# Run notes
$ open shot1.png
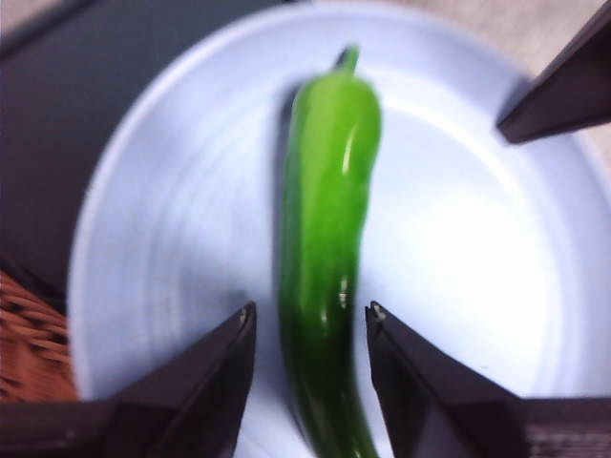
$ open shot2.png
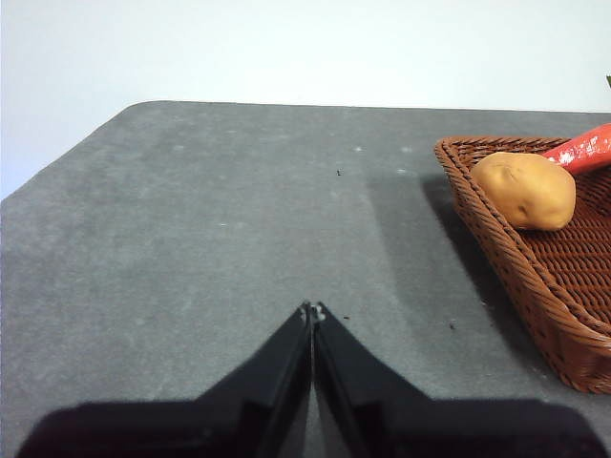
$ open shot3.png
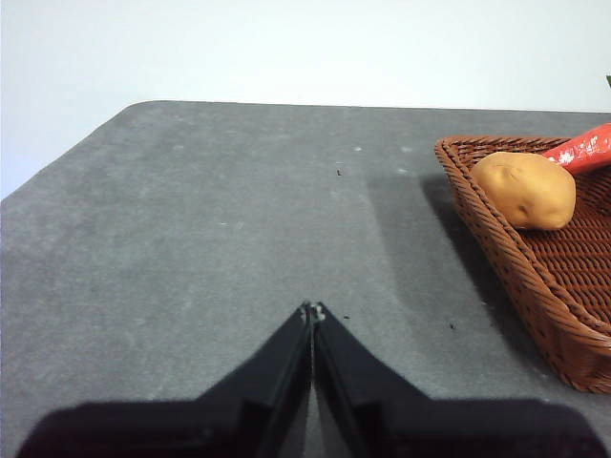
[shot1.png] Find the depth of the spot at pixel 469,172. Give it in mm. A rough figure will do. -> 201
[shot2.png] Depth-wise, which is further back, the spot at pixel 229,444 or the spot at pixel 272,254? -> spot at pixel 272,254
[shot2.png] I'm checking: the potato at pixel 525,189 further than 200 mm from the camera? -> Yes.
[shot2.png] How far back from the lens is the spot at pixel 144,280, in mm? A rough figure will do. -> 335
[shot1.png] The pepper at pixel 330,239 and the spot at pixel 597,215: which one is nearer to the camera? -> pepper at pixel 330,239
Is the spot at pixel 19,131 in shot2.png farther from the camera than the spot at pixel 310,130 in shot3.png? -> Yes.
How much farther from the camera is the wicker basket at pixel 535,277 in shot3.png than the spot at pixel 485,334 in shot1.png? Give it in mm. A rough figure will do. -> 62
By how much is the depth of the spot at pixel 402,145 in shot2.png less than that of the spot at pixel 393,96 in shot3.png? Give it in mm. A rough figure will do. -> 145
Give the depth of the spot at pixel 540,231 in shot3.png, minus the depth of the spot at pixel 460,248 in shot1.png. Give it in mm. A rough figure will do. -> 190
